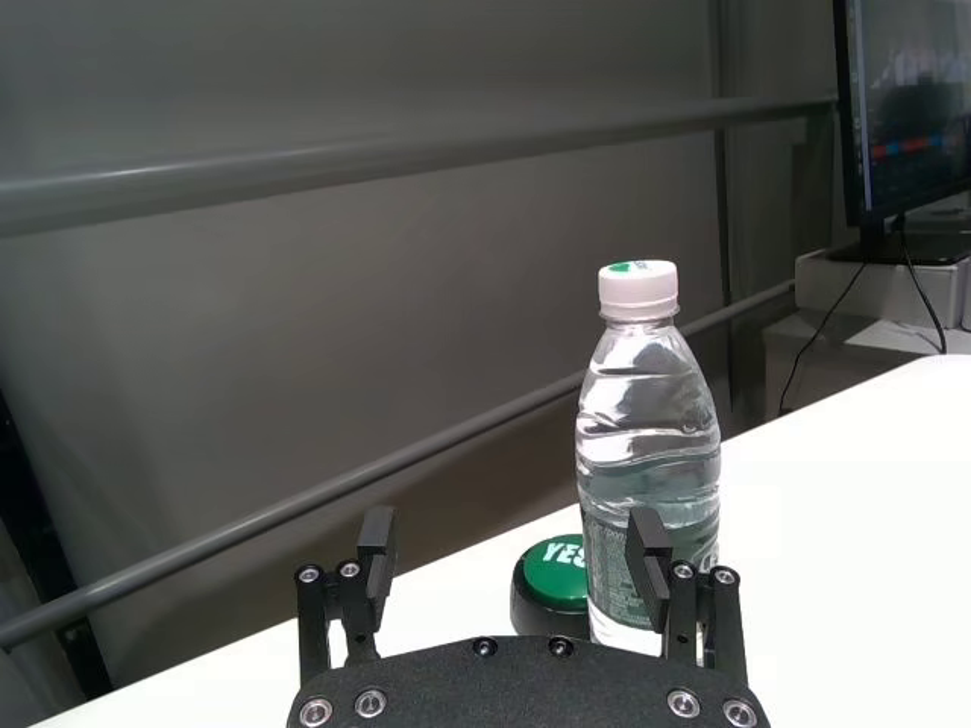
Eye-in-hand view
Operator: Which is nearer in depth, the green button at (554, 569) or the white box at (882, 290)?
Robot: The green button.
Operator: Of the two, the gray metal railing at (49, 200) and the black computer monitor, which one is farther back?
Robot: The black computer monitor.
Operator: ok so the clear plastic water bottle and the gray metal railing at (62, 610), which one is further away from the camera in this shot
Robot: The gray metal railing.
